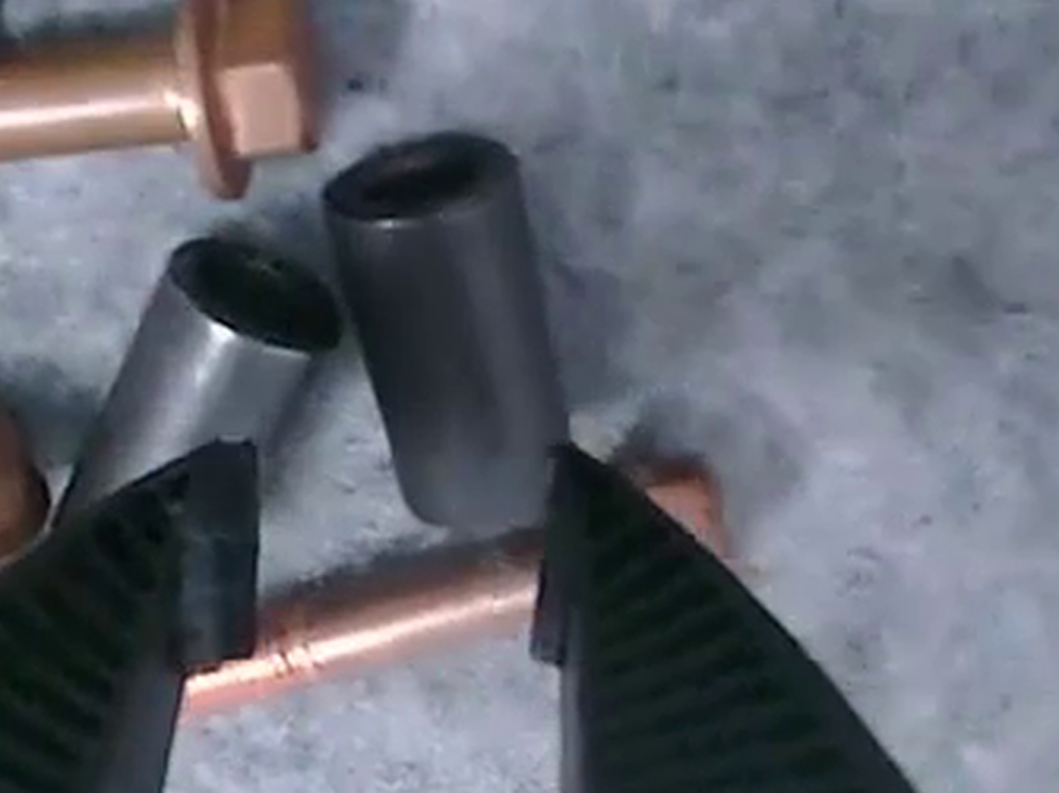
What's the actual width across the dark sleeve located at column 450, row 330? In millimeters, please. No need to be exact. 18 millimeters
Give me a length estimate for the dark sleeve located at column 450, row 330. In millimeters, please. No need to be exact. 40 millimeters
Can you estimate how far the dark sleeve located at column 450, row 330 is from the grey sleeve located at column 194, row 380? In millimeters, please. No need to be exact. 25 millimeters
